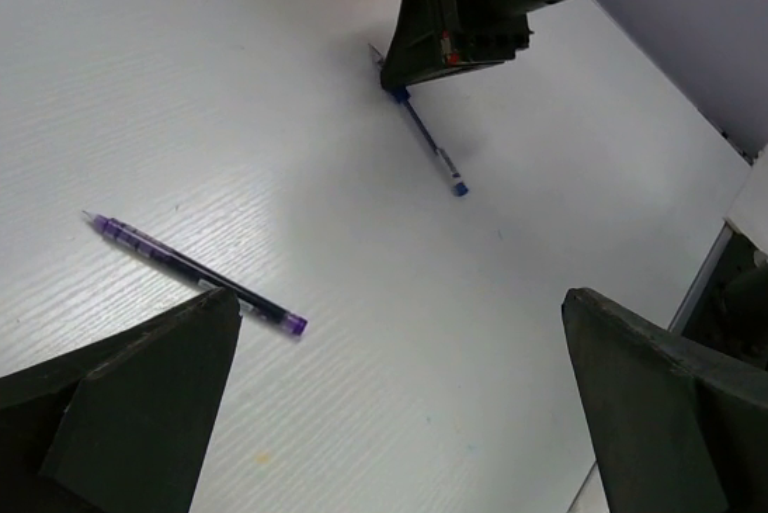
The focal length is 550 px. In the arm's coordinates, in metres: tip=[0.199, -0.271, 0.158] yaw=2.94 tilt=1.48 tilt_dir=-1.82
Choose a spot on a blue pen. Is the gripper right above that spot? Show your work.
Blue pen: pixel (403, 97)
Where the gripper would land: (277, 427)
Error right in the image ≈ 0.058 m
Error up in the image ≈ 0.237 m
Image right, in the arm's axes = (cos(yaw), sin(yaw)) = (cos(2.94), sin(2.94)) = (-0.980, 0.200)
Image up, in the arm's axes = (-sin(yaw), cos(yaw)) = (-0.200, -0.980)
Move = error right × image right + error up × image up = 0.058 × (-0.980, 0.200) + 0.237 × (-0.200, -0.980) = (-0.104, -0.221) m
Target = tip + move = (0.199, -0.271) + (-0.104, -0.221) = (0.095, -0.492) m
Distance to move = √((-0.104)² + (-0.221)²) = 0.244 m
Lined up (within 0.02 m)? 0.244 ≥ 0.02, so no
